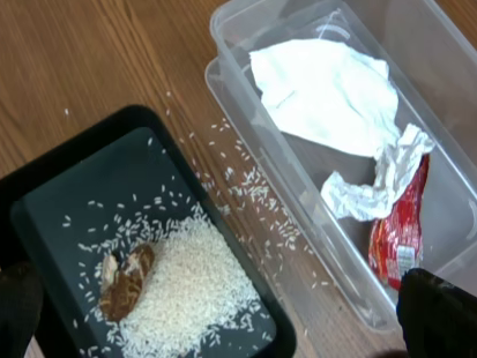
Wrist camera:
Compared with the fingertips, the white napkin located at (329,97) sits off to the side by 11.2 centimeters right.
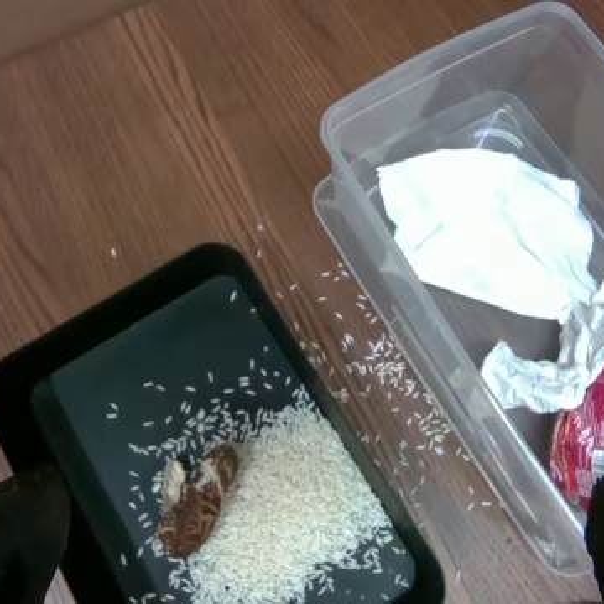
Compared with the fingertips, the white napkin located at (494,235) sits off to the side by 11.7 centimeters right.
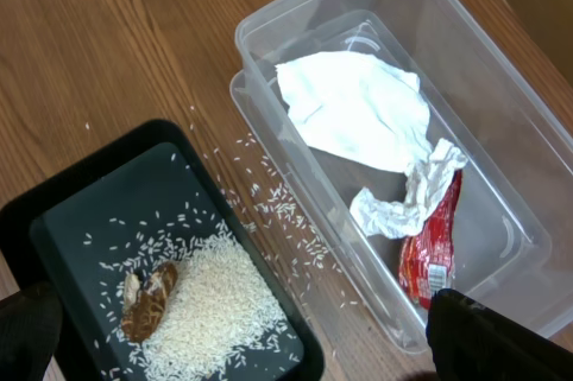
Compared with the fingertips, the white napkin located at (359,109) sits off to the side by 11.4 centimeters right.
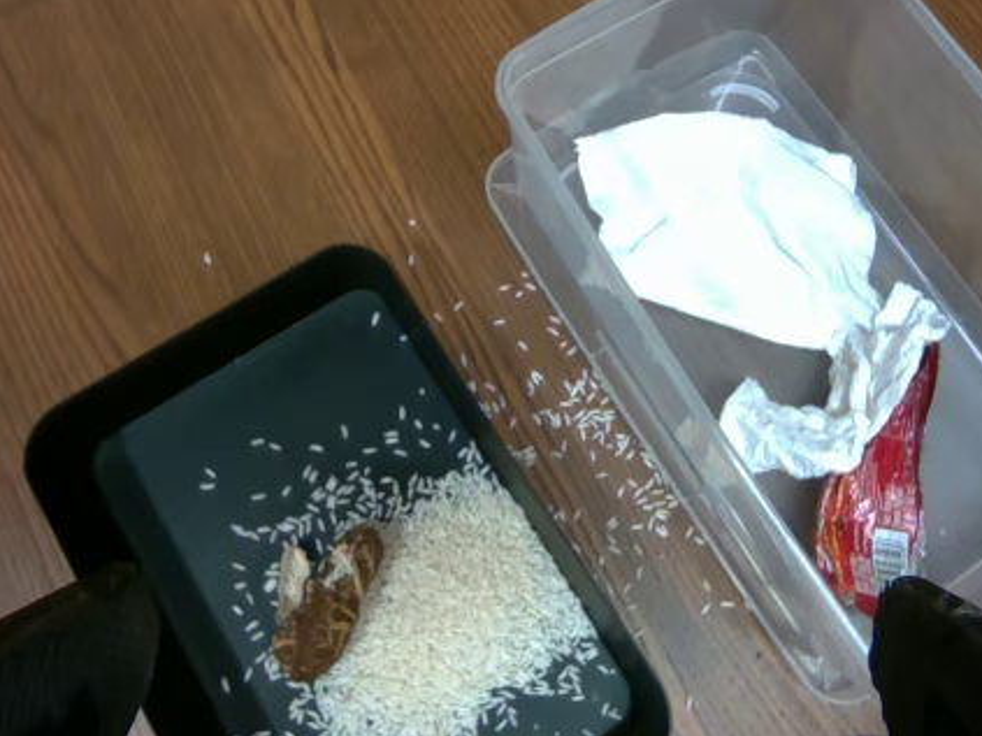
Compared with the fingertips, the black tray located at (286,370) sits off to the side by 11.8 centimeters left.
